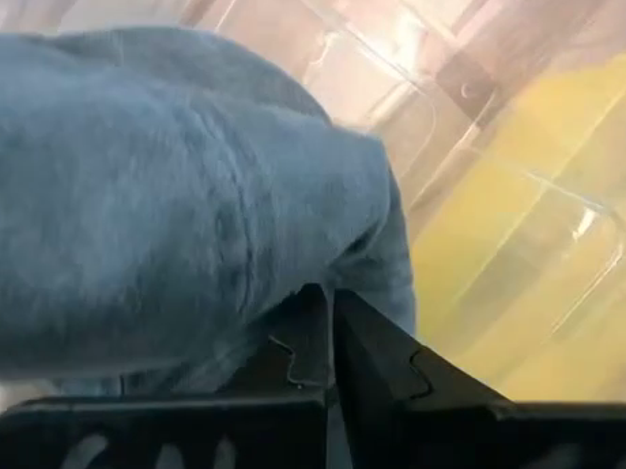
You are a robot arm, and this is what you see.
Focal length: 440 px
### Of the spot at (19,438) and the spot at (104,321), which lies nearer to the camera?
spot at (19,438)

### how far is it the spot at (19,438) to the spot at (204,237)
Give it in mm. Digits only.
61

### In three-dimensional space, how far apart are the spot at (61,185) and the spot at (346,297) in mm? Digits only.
65

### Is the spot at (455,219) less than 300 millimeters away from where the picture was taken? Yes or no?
Yes

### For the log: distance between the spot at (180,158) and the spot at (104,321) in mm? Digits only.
38

